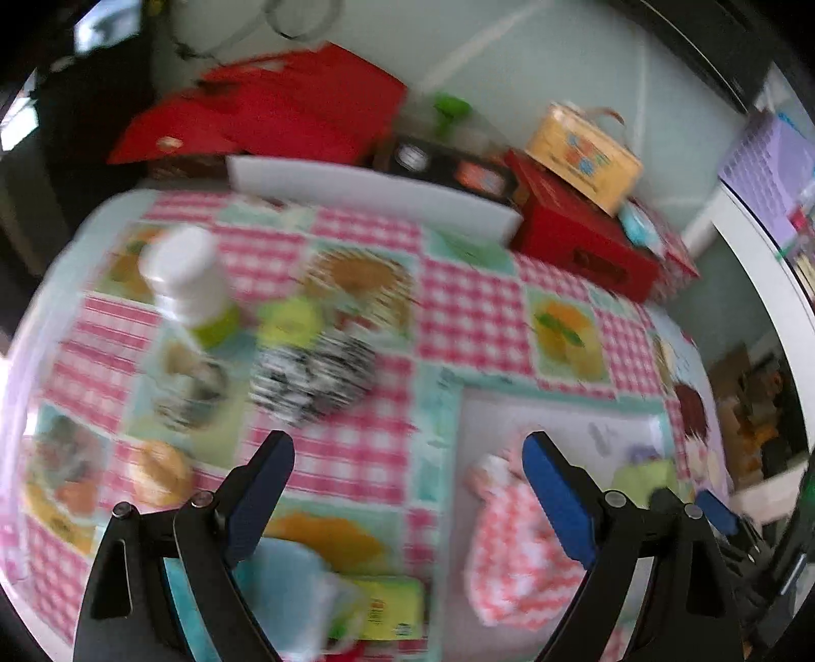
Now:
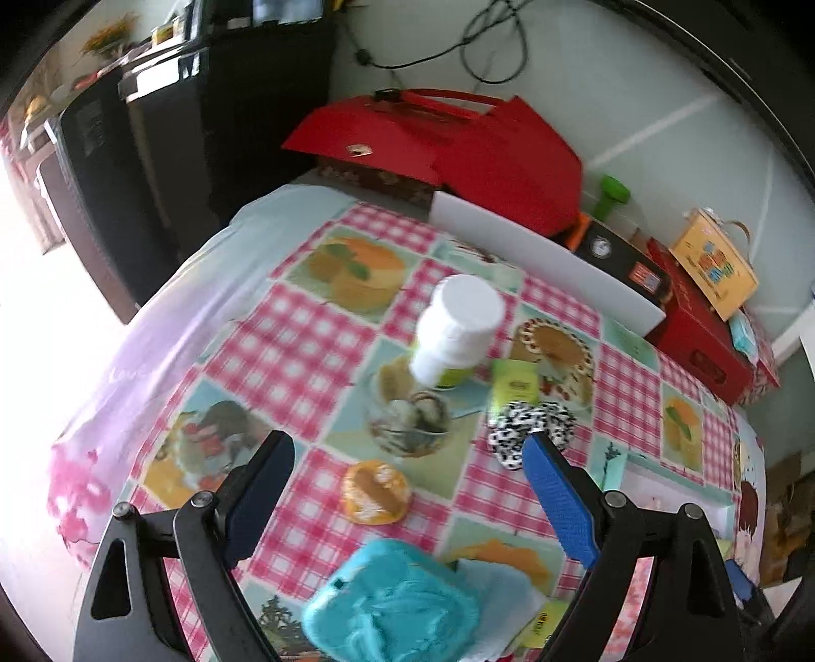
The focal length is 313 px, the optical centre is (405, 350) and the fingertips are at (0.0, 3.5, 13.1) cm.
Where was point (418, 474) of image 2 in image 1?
[198, 447]
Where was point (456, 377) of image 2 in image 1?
[215, 336]
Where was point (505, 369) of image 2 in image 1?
[275, 313]
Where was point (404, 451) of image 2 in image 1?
[184, 425]
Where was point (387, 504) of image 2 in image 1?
[168, 484]
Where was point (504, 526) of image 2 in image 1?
[299, 493]
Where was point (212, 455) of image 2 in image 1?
[55, 468]
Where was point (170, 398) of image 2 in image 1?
[26, 427]
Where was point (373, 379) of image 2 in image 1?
[157, 360]
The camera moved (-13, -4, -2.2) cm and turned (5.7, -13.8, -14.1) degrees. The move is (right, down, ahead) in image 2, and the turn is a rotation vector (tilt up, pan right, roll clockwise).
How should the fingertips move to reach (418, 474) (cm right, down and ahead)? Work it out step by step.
In image 1: (198, 447)
Lens distortion: too large to triangulate
Depth by eye ≈ 23.6 cm
Right of the camera ≈ 1.0 cm
Down from the camera ≈ 10.0 cm
Offset = (right, down, depth) - fingertips = (1.0, 10.0, 23.6) - (0.0, 3.5, 13.1) = (1.0, 6.5, 10.5) cm
Would the fingertips close on that exact spot? no
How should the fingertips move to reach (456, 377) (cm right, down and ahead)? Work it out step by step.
In image 1: (215, 336)
Lens distortion: too large to triangulate
Depth by eye ≈ 24.7 cm
Right of the camera = (x - centre x) × depth / focal length = (456 - 405) × 24.7 / 313 = 4.0 cm
Down from the camera = (y - centre y) × depth / focal length = (377 - 350) × 24.7 / 313 = 2.1 cm
Offset = (right, down, depth) - fingertips = (4.0, 2.1, 24.7) - (0.0, 3.5, 13.1) = (4.0, -1.4, 11.6) cm
Would the fingertips close on that exact spot? no
